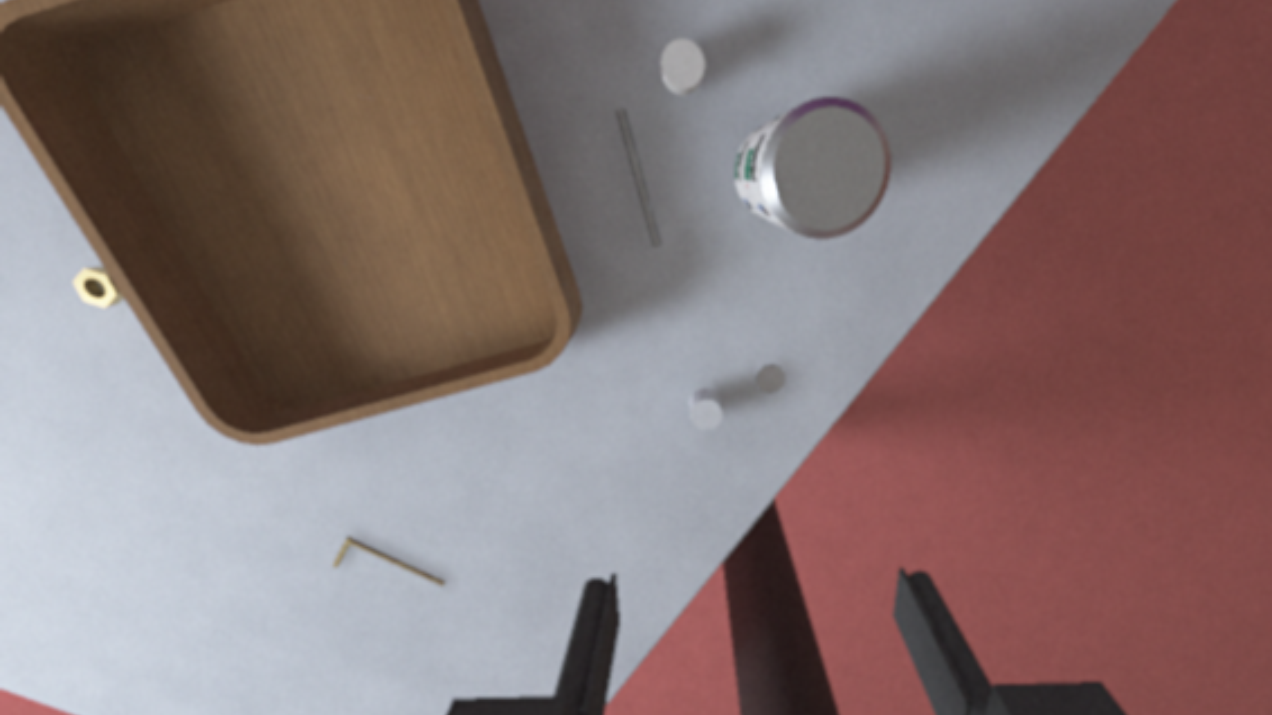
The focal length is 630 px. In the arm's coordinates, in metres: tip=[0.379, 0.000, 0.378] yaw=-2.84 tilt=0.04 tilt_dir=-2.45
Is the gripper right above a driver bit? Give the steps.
Driver bit: at (639, 176)
Going straight down, the gripper lands at: (701, 304)
Offset right in the image ≈ -0.035 m
Offset up in the image ≈ 0.076 m
Image right, in the arm's axes = (cos(yaw), sin(yaw)) = (cos(-2.84), sin(-2.84)) = (-0.955, -0.297)
Image up, in the arm's axes = (-sin(yaw), cos(yaw)) = (0.297, -0.955)
Move = offset right · image right + offset up · image up = -0.035 · (-0.955, -0.297) + 0.076 · (0.297, -0.955) = (0.056, -0.062) m
Goal = tip + move = (0.379, 0.000) + (0.056, -0.062) = (0.435, -0.062) m
Distance to move = √(0.056² + (-0.062)²) = 0.084 m
Lined up (within 0.02 m)? 0.084 ≥ 0.02, so no
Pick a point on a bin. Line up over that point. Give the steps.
Bin: at (297, 167)
Going straight down, the gripper lands at: (701, 304)
Offset right in the image ≈ -0.227 m
Offset up in the image ≈ 0.082 m
Image right, in the arm's axes = (cos(yaw), sin(yaw)) = (cos(-2.84), sin(-2.84)) = (-0.955, -0.297)
Image up, in the arm's axes = (-sin(yaw), cos(yaw)) = (0.297, -0.955)
Move = offset right · image right + offset up · image up = -0.227 · (-0.955, -0.297) + 0.082 · (0.297, -0.955) = (0.241, -0.011) m
Goal = tip + move = (0.379, 0.000) + (0.241, -0.011) = (0.620, -0.011) m
Distance to move = √(0.241² + (-0.011)²) = 0.241 m
Lined up before the move (within 0.02 m)? 0.241 ≥ 0.02, so no
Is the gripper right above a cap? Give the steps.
Cap: at (704, 408)
Going straight down, the gripper lands at: (701, 304)
Offset right in the image ≈ -0.001 m
Offset up in the image ≈ -0.061 m
Image right, in the arm's axes = (cos(yaw), sin(yaw)) = (cos(-2.84), sin(-2.84)) = (-0.955, -0.297)
Image up, in the arm's axes = (-sin(yaw), cos(yaw)) = (0.297, -0.955)
Move = offset right · image right + offset up · image up = -0.001 · (-0.955, -0.297) + (-0.061) · (0.297, -0.955) = (-0.017, 0.059) m
Goal = tip + move = (0.379, 0.000) + (-0.017, 0.059) = (0.362, 0.059) m
Distance to move = √((-0.017)² + 0.059²) = 0.061 m
Lined up (within 0.02 m)? 0.061 ≥ 0.02, so no
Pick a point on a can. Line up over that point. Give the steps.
Can: at (816, 167)
Going straight down, the gripper lands at: (701, 304)
Offset right in the image ≈ 0.042 m
Offset up in the image ≈ 0.078 m
Image right, in the arm's axes = (cos(yaw), sin(yaw)) = (cos(-2.84), sin(-2.84)) = (-0.955, -0.297)
Image up, in the arm's axes = (-sin(yaw), cos(yaw)) = (0.297, -0.955)
Move = offset right · image right + offset up · image up = 0.042 · (-0.955, -0.297) + 0.078 · (0.297, -0.955) = (-0.017, -0.087) m
Goal = tip + move = (0.379, 0.000) + (-0.017, -0.087) = (0.362, -0.087) m
Distance to move = √((-0.017)² + (-0.087)²) = 0.089 m
Lined up before the move (within 0.02 m)? 0.089 ≥ 0.02, so no
